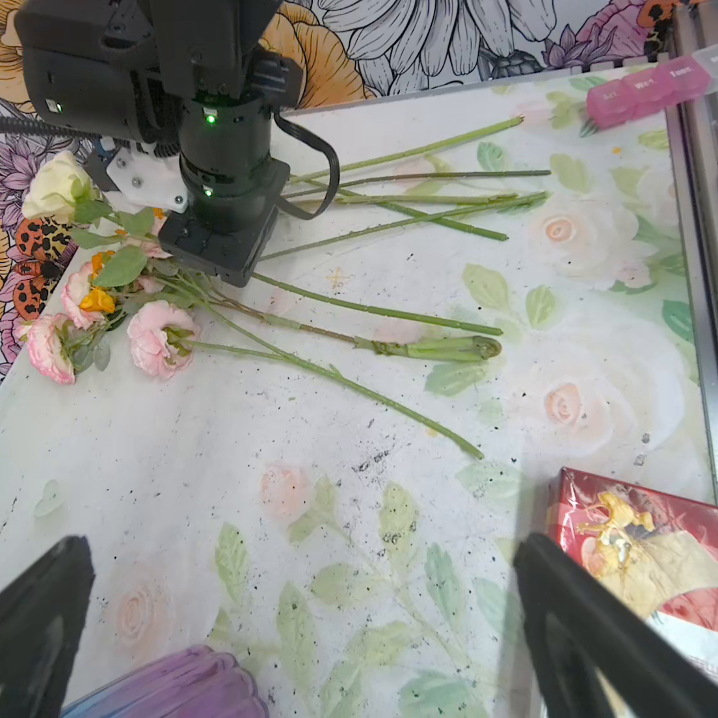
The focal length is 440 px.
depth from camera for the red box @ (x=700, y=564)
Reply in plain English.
Approximately 22.4 cm.
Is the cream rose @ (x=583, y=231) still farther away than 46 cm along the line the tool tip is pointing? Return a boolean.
False
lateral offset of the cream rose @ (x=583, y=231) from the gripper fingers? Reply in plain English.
From here, 24.6 cm to the right.
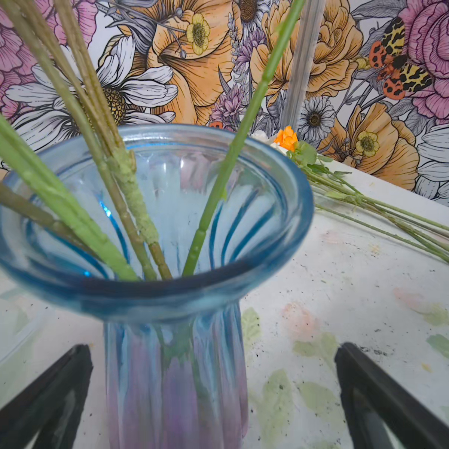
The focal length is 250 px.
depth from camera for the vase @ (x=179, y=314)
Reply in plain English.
Approximately 5.4 cm.
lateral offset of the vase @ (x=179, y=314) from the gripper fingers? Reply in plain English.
From here, 0.7 cm to the left.
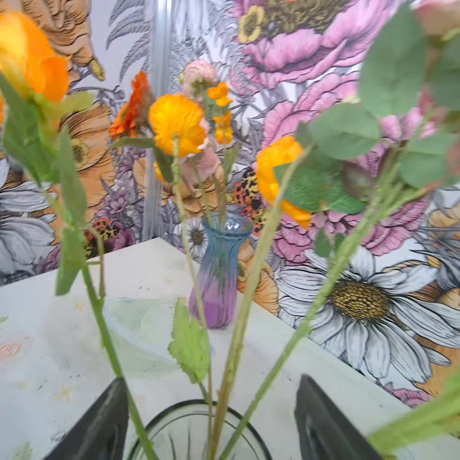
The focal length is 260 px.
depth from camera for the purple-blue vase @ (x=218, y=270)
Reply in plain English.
Approximately 52.2 cm.
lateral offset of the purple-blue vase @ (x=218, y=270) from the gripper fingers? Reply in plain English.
From here, 1.7 cm to the right.
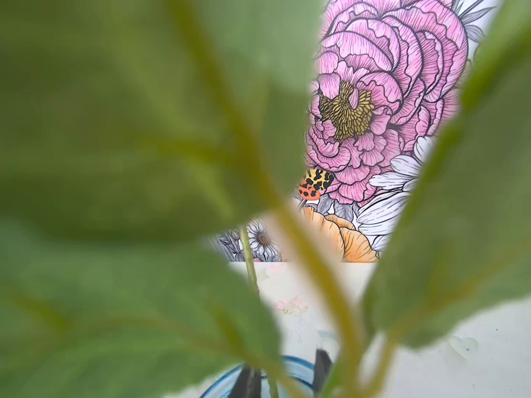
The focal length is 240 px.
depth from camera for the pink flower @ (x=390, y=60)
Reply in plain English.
Approximately 37.1 cm.
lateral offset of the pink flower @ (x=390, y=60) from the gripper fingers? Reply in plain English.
From here, 16.5 cm to the right.
